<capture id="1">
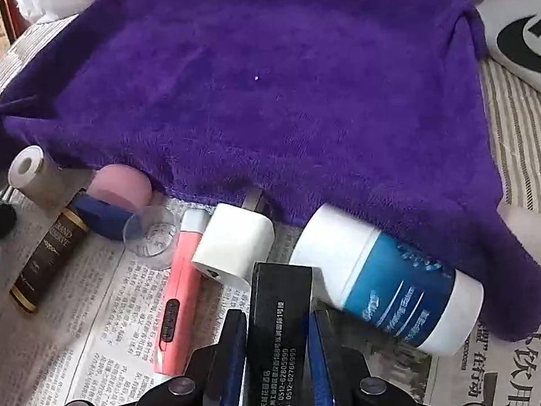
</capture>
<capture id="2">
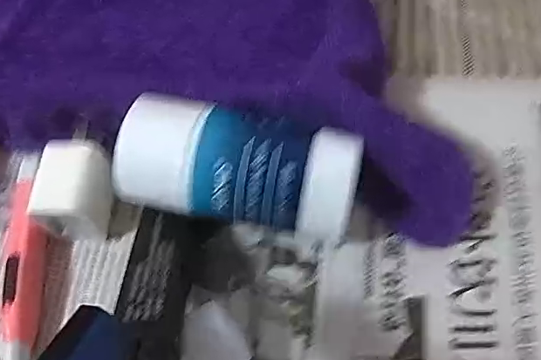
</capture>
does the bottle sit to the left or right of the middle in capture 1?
Right.
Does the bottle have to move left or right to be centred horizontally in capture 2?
Right.
